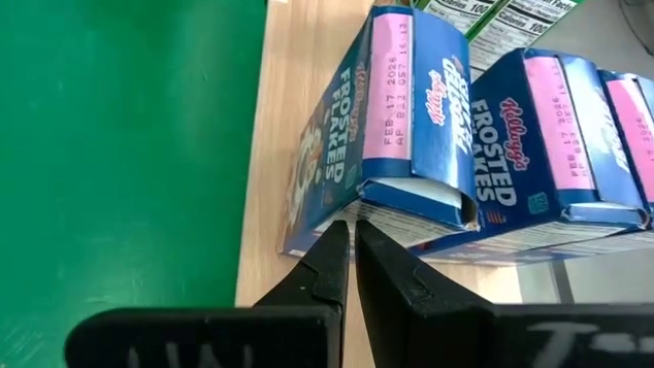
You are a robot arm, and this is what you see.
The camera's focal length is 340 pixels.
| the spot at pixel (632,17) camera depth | 2.266 m |
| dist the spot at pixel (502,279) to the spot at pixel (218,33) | 0.298 m |
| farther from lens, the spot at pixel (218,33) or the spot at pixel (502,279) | the spot at pixel (218,33) |
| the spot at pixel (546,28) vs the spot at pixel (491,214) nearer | the spot at pixel (491,214) |
